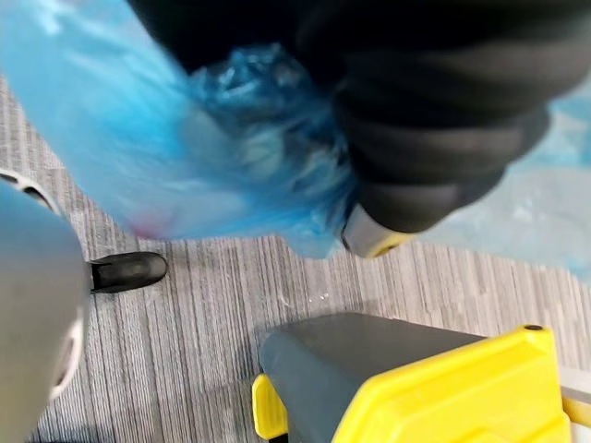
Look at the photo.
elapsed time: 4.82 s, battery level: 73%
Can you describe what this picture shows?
A dark ridged gripper is close to a crumpled, see-through blue bag, above a grey striped surface with a grey and yellow object on it.
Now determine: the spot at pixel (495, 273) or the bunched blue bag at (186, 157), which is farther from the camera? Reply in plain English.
The spot at pixel (495, 273) is more distant.
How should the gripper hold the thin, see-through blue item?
Gently, by a bunched part
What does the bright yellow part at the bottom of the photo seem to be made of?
Hard plastic
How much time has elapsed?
The elapsed time is 4.82 s.
